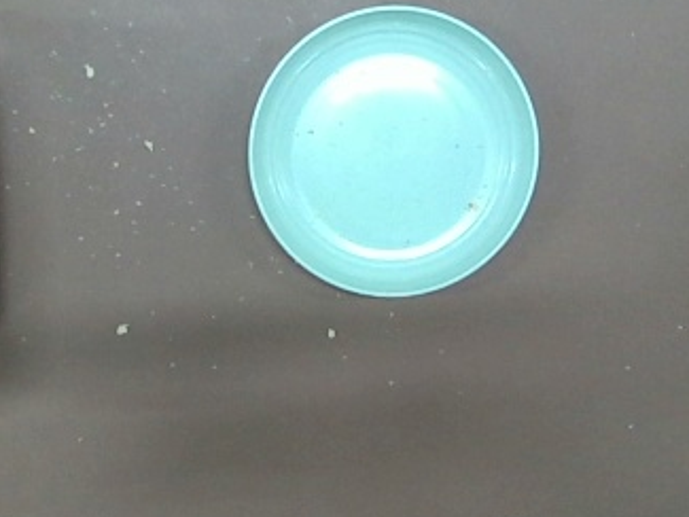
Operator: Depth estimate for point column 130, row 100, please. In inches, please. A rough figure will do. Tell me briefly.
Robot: Looks like 22 inches.
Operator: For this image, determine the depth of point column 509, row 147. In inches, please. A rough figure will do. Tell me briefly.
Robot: That's 23 inches.
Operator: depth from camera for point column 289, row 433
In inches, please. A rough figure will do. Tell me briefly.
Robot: 24 inches, roughly.
